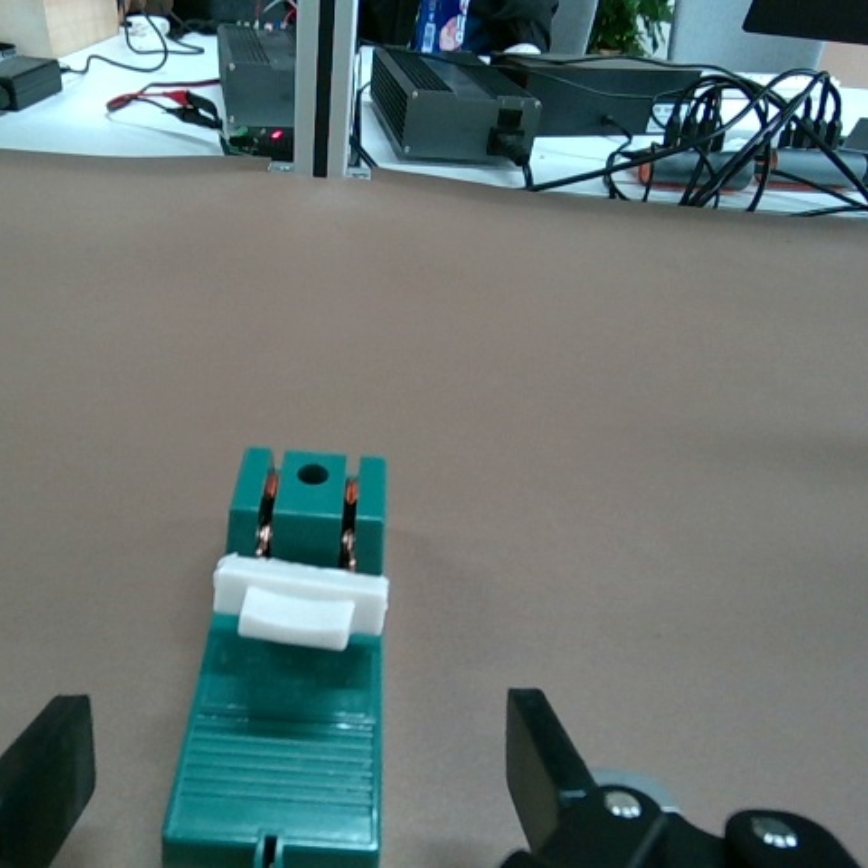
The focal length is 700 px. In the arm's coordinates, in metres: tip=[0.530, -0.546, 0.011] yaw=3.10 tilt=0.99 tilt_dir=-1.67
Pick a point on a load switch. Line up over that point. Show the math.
Load switch: pixel (290, 726)
Going straight down, the gripper lands at: (303, 706)
Gap right in the image ≈ -0.004 m
Gap up in the image ≈ -0.011 m
Image right, in the arm's axes = (cos(yaw), sin(yaw)) = (cos(3.10), sin(3.10)) = (-0.999, 0.042)
Image up, in the arm's axes = (-sin(yaw), cos(yaw)) = (-0.042, -0.999)
Move = gap right × image right + gap up × image up = -0.004 × (-0.999, 0.042) + (-0.011) × (-0.042, -0.999) = (0.004, 0.011) m
Goal = tip + move = (0.530, -0.546) + (0.004, 0.011) = (0.534, -0.535) m
Distance to move = √(0.004² + 0.011²) = 0.012 m
Lined up before the move (within 0.02 m)? 0.012 < 0.02, so yes
